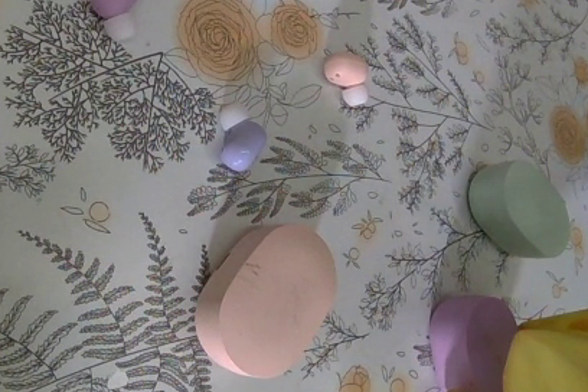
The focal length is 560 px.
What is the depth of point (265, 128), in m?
0.242
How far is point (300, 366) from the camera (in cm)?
23.0
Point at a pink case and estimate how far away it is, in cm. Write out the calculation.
Pixel: (267, 301)
Edge pixels: (225, 368), (309, 229)
Span in pixels = √((309 - 225)² + (368 - 229)²) = 162 px
Real span ≈ 5.9 cm
Distance from the camera = focal length × real span / span in pixels = 560 × 5.9 / 162 = 20.4 cm
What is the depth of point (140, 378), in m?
0.197
